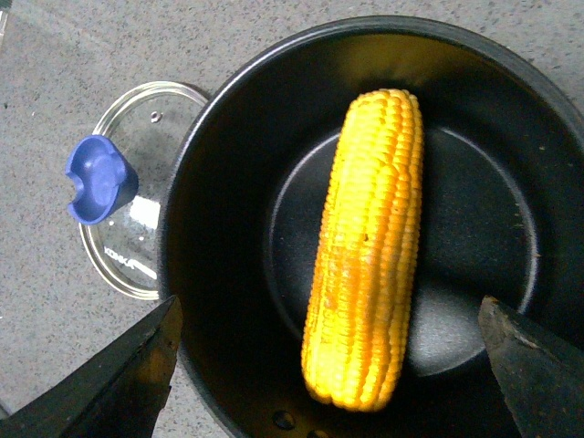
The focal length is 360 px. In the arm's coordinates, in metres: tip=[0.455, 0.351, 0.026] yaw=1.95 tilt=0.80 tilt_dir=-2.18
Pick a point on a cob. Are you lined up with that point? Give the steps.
Cob: pixel (366, 246)
Where the gripper would land if lowered straight down: (389, 291)
Error right in the image ~ -0.009 m
Error up in the image ~ 0.021 m
Image right, in the arm's axes = (cos(yaw), sin(yaw)) = (cos(1.95), sin(1.95)) = (-0.370, 0.929)
Image up, in the arm's axes = (-sin(yaw), cos(yaw)) = (-0.929, -0.370)
Move = error right * image right + error up * image up = -0.009 * (-0.370, 0.929) + 0.021 * (-0.929, -0.370) = (-0.016, -0.016) m
Target = tip + move = (0.455, 0.351) + (-0.016, -0.016) = (0.439, 0.335) m
Length of the move = sqrt((-0.016)**2 + (-0.016)**2) = 0.023 m
Lined up (within 0.02 m)? 0.023 >= 0.02, so no
